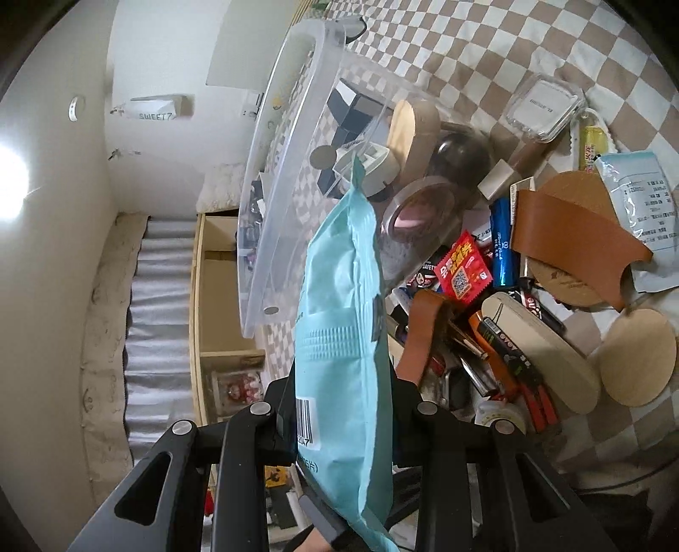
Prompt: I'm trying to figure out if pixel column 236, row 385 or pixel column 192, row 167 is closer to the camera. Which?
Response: Pretty sure it's pixel column 236, row 385.

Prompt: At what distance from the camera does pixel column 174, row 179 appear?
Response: It's about 1165 mm away.

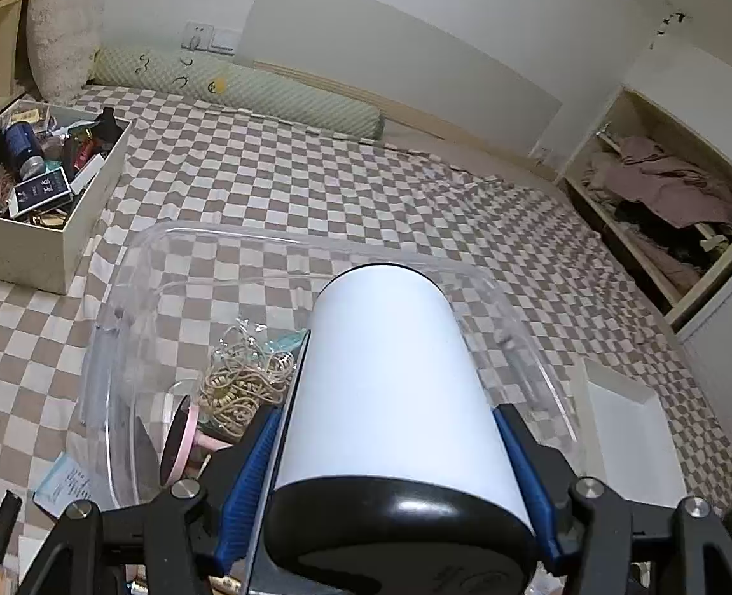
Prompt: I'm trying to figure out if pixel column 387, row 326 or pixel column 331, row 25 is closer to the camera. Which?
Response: Pretty sure it's pixel column 387, row 326.

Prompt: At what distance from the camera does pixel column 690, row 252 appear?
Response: It's about 1155 mm away.

